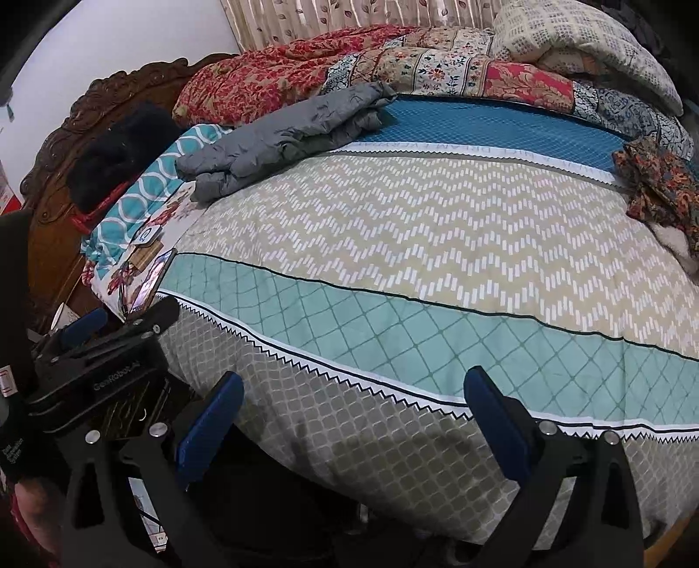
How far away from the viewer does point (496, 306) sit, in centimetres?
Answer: 21.5 cm
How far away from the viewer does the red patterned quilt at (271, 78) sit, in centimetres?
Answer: 67.0 cm
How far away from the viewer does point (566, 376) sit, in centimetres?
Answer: 15.8 cm
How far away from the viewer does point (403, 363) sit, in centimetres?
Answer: 21.6 cm
